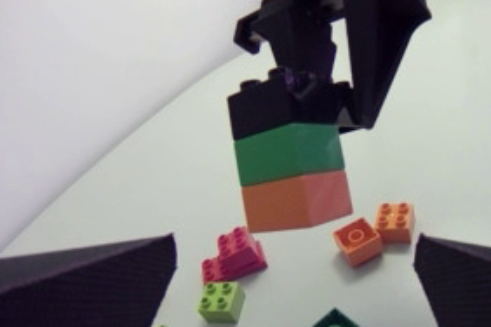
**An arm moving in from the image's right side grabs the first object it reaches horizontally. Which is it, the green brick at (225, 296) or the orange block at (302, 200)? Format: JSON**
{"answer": "the orange block"}

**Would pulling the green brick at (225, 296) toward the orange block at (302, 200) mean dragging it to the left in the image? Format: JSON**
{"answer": "no"}

